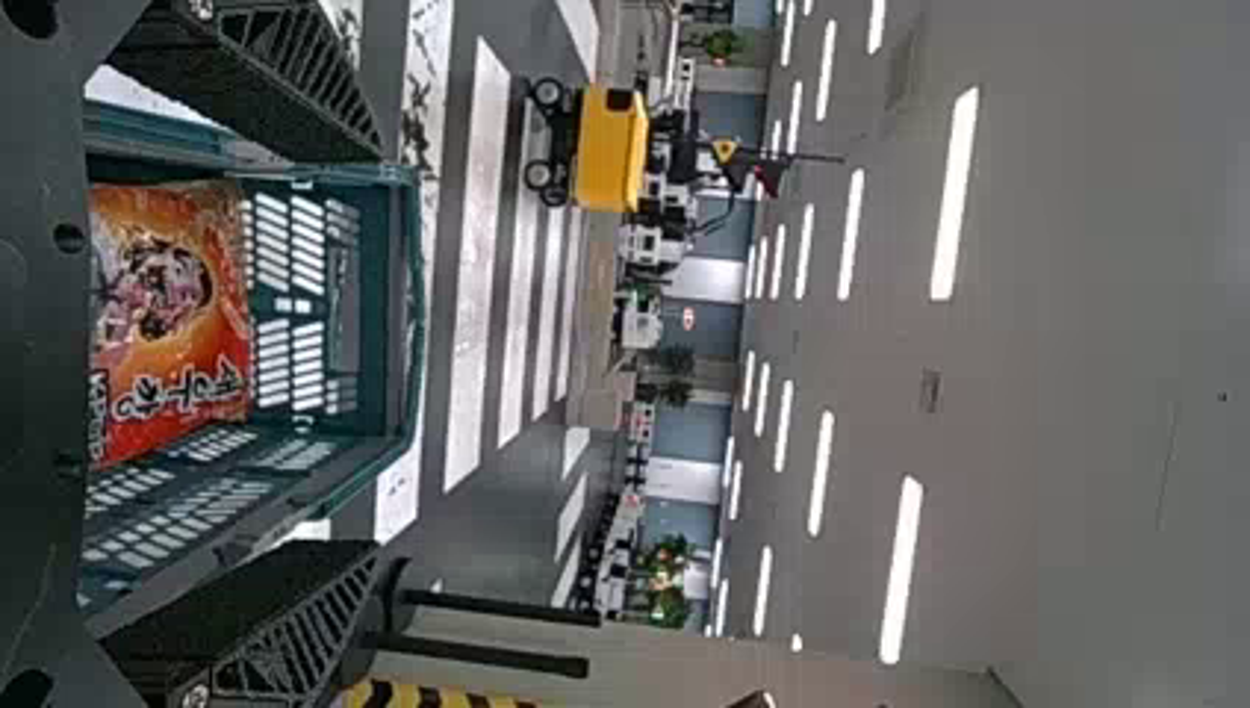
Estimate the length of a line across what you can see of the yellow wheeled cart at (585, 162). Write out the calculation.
Real size ≈ 75.1 cm
Edge pixels: (584, 207), (589, 86)
Size in the image = √((589 - 584)² + (207 - 86)²) = 121 px
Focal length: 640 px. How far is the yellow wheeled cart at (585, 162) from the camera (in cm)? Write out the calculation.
Depth = focal length · real size / size in the image = 640 · 75.1 / 121 = 397.2 cm
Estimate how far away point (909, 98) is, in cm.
501.4
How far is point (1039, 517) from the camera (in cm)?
270.1
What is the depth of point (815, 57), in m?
9.120
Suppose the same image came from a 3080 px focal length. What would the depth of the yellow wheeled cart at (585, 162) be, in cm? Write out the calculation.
Depth = focal length · real size / size in the image = 3080 · 75.1 / 121 = 1911.6 cm
